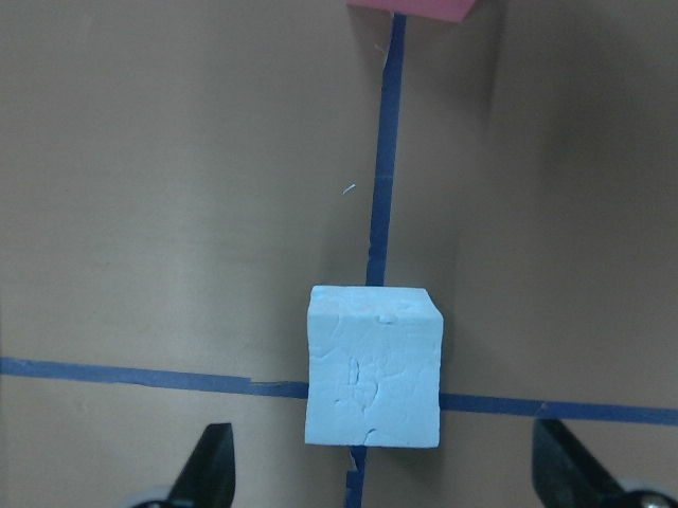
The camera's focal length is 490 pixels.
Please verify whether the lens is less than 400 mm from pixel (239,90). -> Yes.
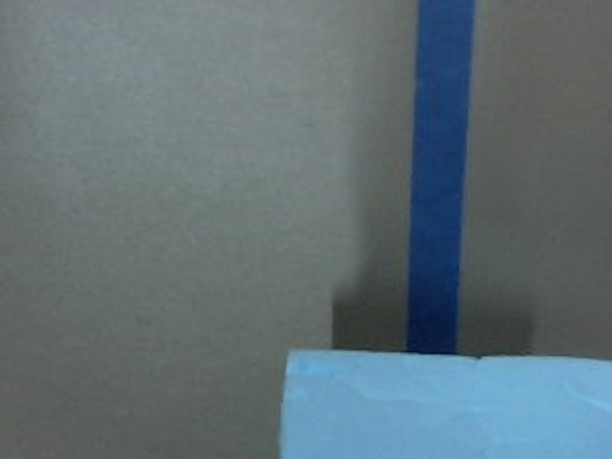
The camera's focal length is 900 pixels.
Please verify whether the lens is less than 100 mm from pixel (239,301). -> No.
